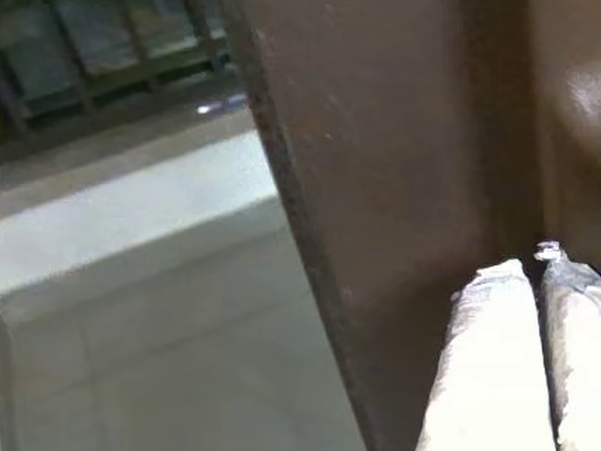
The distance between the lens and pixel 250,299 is 1.87 m.
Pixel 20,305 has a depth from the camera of 1.98 m.
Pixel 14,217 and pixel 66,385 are 0.34 m apart.
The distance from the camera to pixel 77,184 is 1.91 m.
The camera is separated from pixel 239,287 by 1.90 m.
